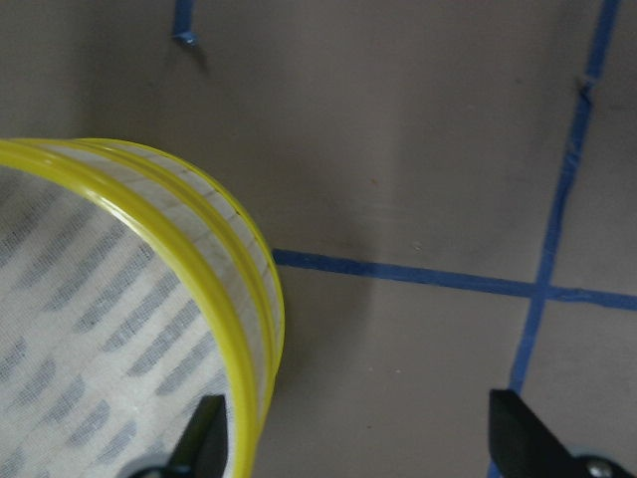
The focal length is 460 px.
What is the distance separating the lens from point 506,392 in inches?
5.64

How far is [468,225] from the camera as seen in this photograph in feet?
0.954

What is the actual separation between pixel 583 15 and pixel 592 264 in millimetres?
151

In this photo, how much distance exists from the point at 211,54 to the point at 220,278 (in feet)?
0.509

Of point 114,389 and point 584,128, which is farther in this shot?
point 584,128

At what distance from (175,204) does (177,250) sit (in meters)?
0.029

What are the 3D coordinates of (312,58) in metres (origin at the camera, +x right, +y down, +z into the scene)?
(-0.005, -0.106, 0.271)

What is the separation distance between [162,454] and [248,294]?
95mm

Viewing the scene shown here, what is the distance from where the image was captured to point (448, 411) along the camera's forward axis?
314 mm

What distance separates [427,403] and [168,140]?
23.9 centimetres

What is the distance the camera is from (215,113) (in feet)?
0.907

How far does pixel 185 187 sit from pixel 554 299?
23.8 centimetres

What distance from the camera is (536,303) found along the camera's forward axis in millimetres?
299

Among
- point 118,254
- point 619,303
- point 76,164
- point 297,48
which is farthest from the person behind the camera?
point 619,303

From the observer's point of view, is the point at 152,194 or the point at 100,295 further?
the point at 100,295

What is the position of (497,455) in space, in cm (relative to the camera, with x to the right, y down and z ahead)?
(5.4, 6.7, 14.2)

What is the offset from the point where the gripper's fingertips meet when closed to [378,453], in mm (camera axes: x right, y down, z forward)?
(28, 90, 159)

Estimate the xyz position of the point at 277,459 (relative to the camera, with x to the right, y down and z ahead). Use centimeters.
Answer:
(-3.0, 15.2, 31.9)

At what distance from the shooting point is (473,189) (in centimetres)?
28.7

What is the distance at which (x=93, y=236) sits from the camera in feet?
0.670

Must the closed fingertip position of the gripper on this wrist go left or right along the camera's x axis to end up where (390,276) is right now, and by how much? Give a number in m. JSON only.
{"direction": "right", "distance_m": 0.033}

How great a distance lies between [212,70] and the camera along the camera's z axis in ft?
0.892

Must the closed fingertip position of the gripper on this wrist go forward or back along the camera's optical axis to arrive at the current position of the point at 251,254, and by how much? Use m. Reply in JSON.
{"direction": "forward", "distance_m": 0.065}

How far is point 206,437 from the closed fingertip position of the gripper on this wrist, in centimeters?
5.6

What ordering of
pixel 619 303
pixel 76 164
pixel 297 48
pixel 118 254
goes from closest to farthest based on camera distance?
pixel 76 164, pixel 118 254, pixel 297 48, pixel 619 303

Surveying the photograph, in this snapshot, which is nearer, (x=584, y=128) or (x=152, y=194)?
(x=152, y=194)

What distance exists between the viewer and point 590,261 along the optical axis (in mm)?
295
